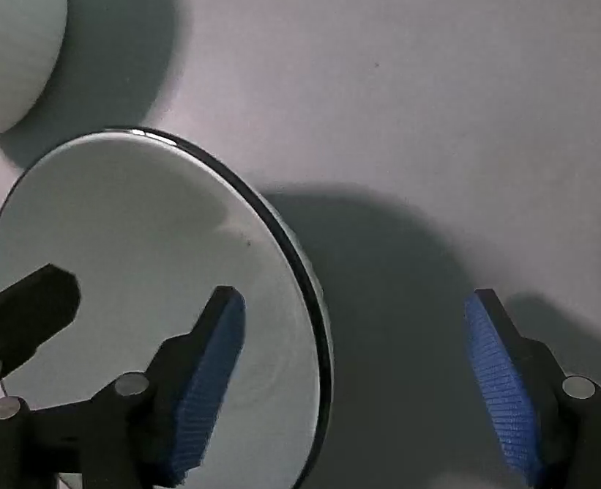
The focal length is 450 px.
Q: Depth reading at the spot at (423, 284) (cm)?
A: 15.0 centimeters
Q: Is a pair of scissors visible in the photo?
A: No, there is not.
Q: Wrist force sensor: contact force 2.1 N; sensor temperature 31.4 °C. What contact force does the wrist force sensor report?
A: 2.1 N
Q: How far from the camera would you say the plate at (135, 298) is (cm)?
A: 16.1 centimeters
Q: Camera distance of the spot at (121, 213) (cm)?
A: 14.4 centimeters
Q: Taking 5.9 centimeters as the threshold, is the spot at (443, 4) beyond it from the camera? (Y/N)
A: Y
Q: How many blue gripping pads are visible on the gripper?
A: There are two blue gripping pads.
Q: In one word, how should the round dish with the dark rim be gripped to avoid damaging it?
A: Gently
